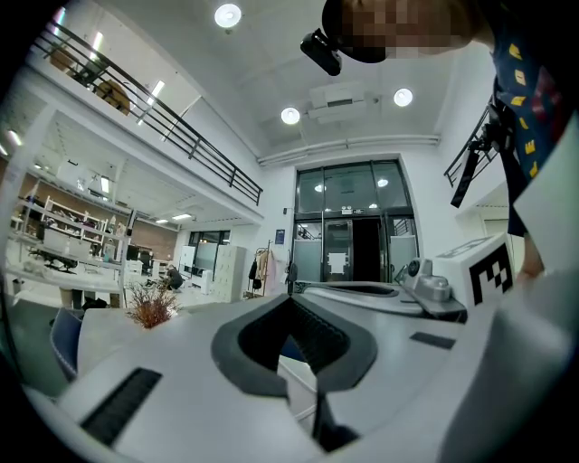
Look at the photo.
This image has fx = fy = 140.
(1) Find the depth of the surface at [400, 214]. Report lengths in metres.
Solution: The surface at [400, 214] sits 3.198 m from the camera.
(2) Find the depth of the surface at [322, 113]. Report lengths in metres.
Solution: The surface at [322, 113] sits 3.084 m from the camera.
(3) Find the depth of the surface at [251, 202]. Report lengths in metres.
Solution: The surface at [251, 202] sits 3.967 m from the camera.
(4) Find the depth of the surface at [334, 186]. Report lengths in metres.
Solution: The surface at [334, 186] sits 4.210 m from the camera.
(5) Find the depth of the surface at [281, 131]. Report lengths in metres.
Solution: The surface at [281, 131] sits 4.201 m from the camera.
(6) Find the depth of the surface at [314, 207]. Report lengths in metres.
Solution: The surface at [314, 207] sits 4.249 m from the camera.
